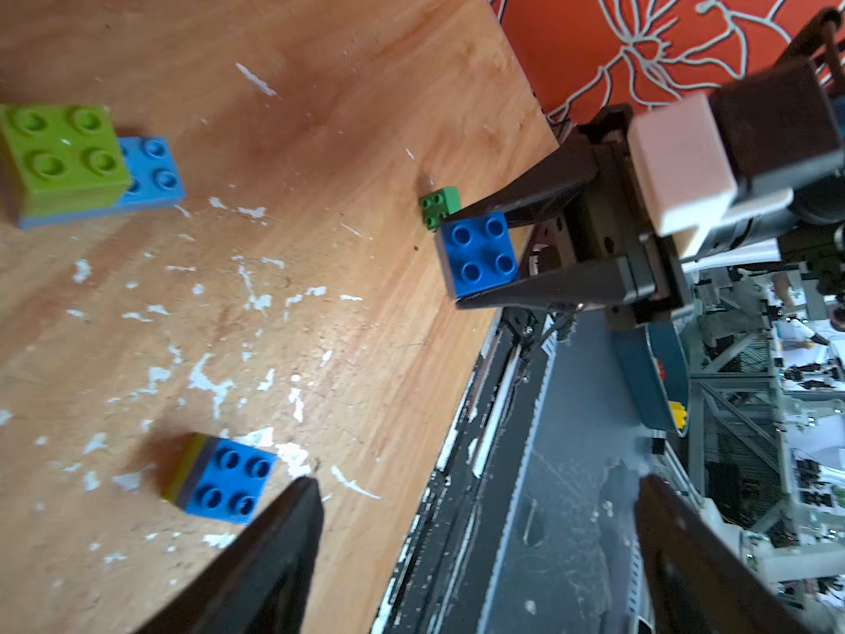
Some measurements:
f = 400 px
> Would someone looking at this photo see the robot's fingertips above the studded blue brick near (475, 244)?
No.
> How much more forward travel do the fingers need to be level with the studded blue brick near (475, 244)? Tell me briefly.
4.7 in ahead.
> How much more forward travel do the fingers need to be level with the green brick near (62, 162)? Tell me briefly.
3.7 in ahead.
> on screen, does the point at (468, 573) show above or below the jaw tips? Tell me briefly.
The point at (468, 573) appears below the jaw tips in the picture.
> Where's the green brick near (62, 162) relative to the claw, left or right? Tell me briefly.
Left for the green brick near (62, 162).
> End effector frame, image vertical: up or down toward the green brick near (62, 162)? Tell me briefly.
Needs to go up.
